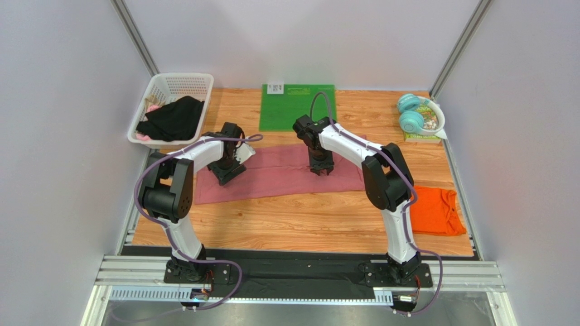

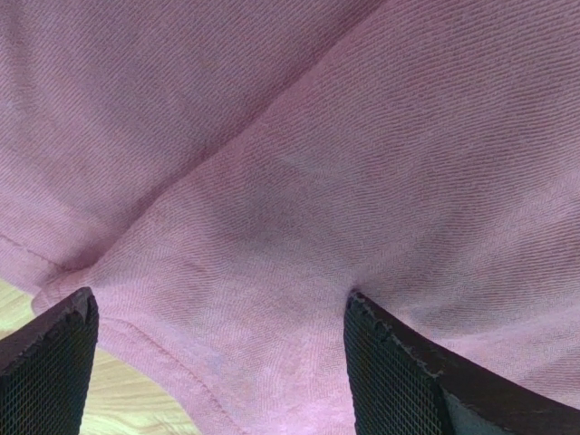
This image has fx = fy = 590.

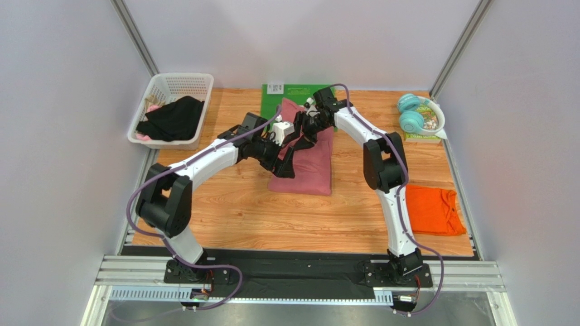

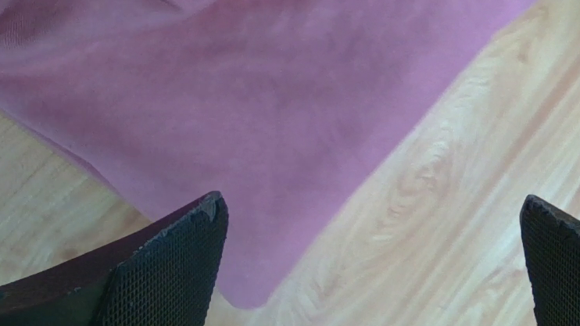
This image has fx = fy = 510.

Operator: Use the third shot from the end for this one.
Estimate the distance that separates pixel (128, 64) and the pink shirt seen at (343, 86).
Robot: 4.1 cm
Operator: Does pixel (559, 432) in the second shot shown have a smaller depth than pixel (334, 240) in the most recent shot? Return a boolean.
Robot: true
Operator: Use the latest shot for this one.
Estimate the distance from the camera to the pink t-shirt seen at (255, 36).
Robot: 22.3 cm
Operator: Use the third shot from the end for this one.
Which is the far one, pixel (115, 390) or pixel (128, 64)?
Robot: pixel (115, 390)
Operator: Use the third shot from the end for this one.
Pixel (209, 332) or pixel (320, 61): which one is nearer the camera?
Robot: pixel (320, 61)
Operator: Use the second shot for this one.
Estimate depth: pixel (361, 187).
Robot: 11.4 cm
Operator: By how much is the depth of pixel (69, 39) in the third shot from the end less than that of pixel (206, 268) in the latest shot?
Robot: 3.4 cm
